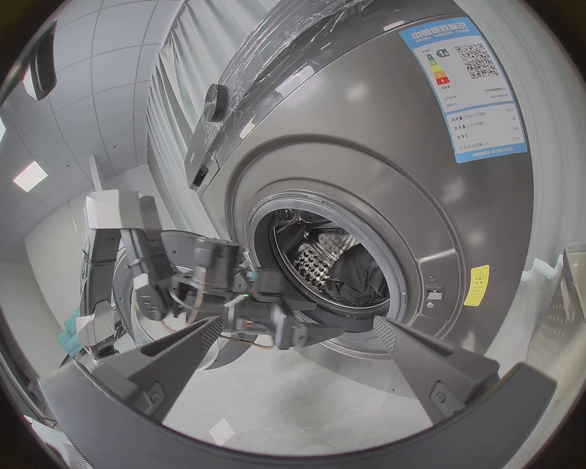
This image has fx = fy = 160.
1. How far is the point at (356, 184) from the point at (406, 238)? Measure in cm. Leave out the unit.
7.4
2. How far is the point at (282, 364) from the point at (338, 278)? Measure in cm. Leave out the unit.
50.5
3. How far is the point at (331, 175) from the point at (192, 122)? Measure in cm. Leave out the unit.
153.9
